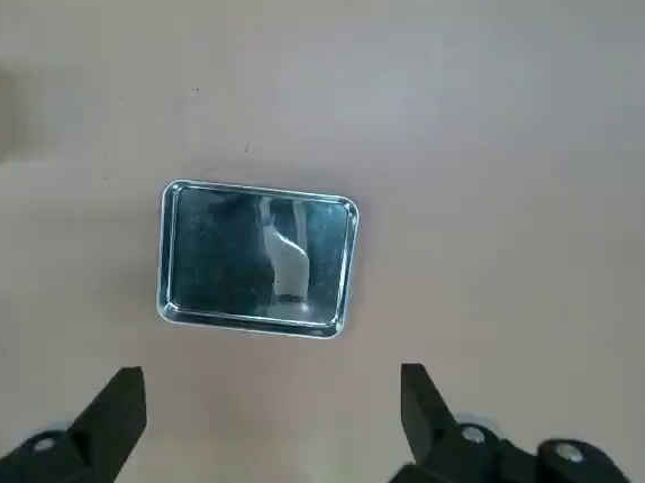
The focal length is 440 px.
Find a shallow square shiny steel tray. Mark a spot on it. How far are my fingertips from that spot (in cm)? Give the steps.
Where the fingertips would meet: at (276, 367), depth ≈ 15.6 cm
Shallow square shiny steel tray: at (255, 258), depth ≈ 61.0 cm
Forward = object depth - fingertip depth = 61.0 - 15.6 = 45.4 cm
Right of the fingertips ≈ -5.4 cm
Down from the fingertips ≈ 0.6 cm
Total distance = sqrt(forward^2 + right^2 + down^2) = sqrt(45.4^2 + (-5.4)^2 + 0.6^2) = 45.7 cm
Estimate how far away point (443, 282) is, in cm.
61.5
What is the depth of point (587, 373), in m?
0.63
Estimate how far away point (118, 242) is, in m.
0.61
